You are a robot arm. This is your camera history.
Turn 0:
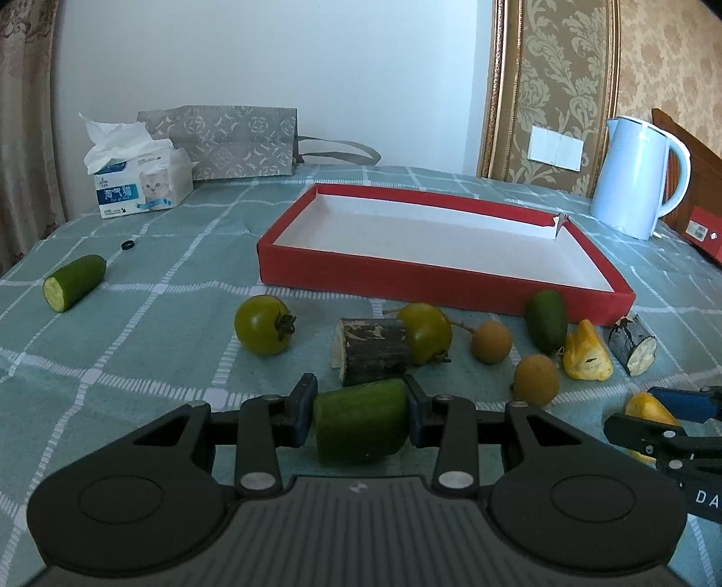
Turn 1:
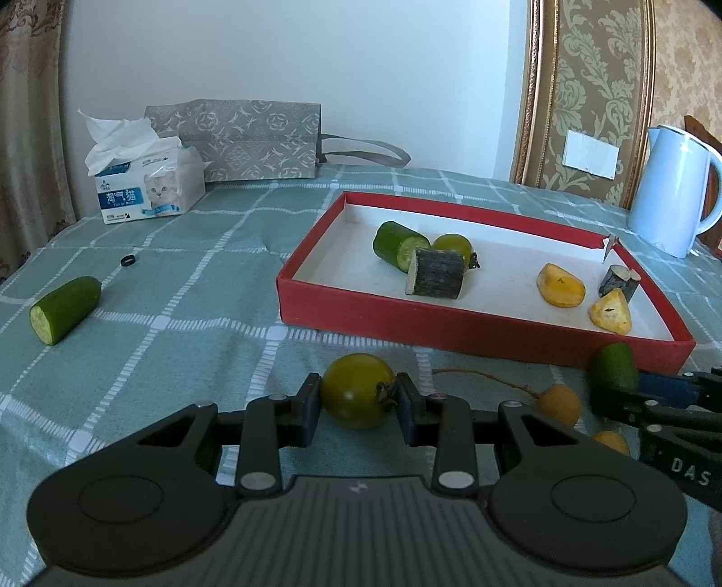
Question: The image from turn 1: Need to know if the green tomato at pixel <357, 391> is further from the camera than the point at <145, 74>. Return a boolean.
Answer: false

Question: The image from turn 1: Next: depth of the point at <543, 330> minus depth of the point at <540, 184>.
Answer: -0.493 m

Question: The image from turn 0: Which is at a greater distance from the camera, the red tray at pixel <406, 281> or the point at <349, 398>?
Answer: the red tray at pixel <406, 281>

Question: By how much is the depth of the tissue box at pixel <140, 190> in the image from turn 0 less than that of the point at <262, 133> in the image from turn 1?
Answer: 0.069 m

